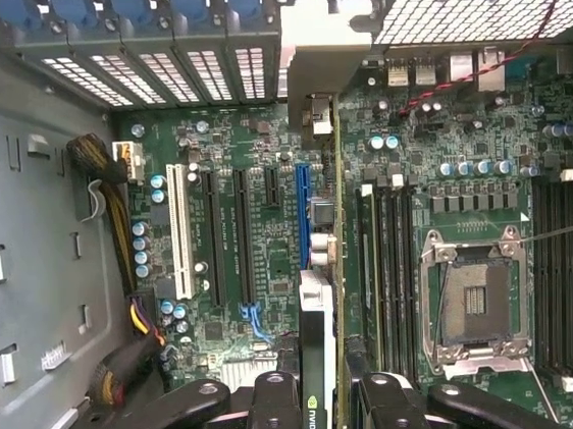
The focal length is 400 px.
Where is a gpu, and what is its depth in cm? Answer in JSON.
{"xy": [318, 314], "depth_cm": 13.6}
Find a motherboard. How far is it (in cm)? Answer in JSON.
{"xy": [236, 151], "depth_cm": 26.4}
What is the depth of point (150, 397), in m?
0.23
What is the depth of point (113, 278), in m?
0.25
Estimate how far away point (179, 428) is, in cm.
9.0
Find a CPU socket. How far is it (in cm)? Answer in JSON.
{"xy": [474, 299], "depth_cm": 27.8}
